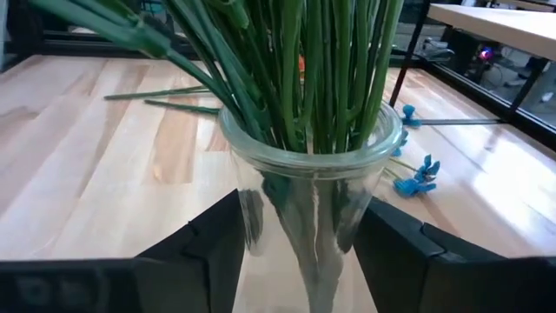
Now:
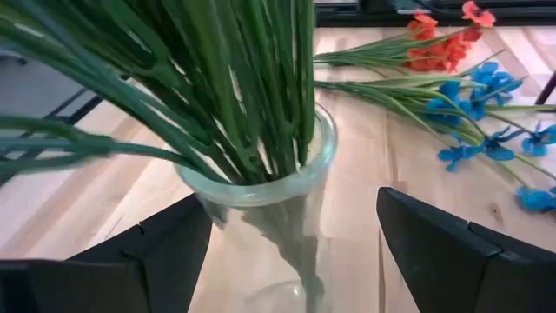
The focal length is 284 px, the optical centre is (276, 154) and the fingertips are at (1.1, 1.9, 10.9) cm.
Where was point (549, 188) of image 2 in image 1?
[412, 176]
